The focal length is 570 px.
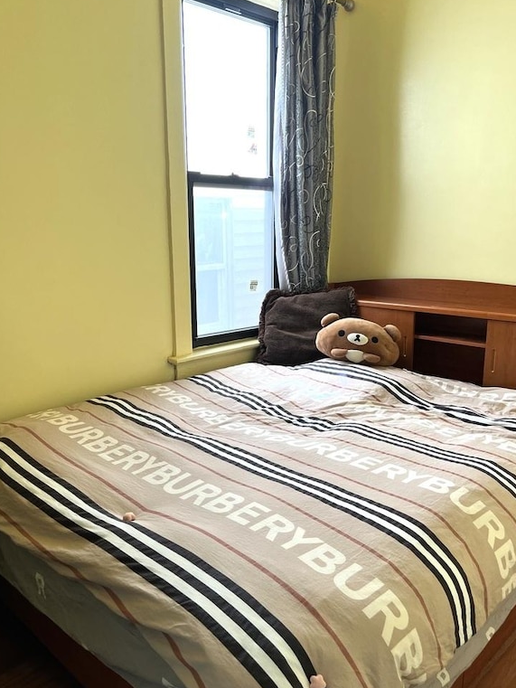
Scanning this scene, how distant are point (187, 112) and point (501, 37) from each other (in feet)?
4.64

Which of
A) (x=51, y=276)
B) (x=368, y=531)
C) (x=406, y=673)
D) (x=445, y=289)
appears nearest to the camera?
(x=406, y=673)

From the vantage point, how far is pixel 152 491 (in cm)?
148

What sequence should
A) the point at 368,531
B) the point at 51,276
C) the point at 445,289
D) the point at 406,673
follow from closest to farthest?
1. the point at 406,673
2. the point at 368,531
3. the point at 51,276
4. the point at 445,289

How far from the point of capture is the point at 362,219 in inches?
123

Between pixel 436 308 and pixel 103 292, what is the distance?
1.47m

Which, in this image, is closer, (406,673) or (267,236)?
(406,673)

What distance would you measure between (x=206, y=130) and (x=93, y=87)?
2.12 ft

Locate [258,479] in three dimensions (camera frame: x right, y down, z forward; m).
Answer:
(0.00, 0.36, 1.51)

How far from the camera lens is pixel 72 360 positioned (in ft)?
7.35

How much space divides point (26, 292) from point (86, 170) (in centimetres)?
52

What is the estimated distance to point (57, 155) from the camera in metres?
2.08

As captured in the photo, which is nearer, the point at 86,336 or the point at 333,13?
the point at 86,336

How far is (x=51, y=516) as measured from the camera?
1409 millimetres

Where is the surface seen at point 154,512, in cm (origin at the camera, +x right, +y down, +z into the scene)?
(-25, 41, 138)

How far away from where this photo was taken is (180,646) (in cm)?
102

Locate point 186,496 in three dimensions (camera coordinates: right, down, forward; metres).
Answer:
(-0.18, 0.39, 1.44)

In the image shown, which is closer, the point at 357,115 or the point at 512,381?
the point at 512,381

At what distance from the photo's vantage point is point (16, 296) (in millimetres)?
2039

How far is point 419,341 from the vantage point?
2.83m

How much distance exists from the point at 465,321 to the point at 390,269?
51 cm

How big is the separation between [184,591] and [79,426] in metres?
0.98

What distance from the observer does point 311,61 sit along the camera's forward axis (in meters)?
2.79
